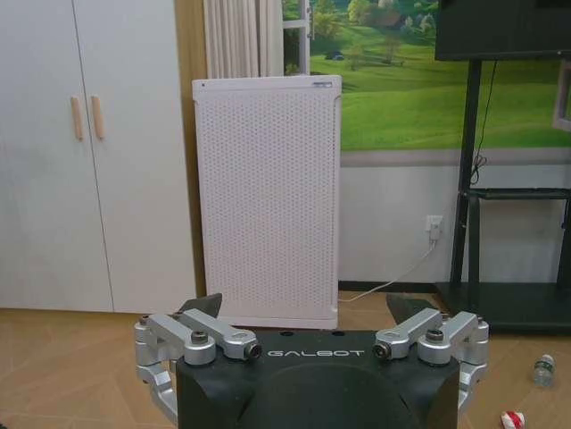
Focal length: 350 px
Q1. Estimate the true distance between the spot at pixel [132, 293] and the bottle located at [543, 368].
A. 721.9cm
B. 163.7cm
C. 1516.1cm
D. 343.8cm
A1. B.

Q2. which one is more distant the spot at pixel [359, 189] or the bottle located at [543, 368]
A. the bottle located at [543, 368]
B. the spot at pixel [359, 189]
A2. B.

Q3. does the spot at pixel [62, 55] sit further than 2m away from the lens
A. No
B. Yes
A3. A.

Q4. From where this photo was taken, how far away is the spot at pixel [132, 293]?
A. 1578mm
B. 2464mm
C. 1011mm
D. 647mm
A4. A.

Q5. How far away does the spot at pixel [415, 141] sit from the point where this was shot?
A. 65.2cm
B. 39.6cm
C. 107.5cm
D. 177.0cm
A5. D.

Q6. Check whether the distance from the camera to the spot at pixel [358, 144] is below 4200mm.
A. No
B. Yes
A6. B.

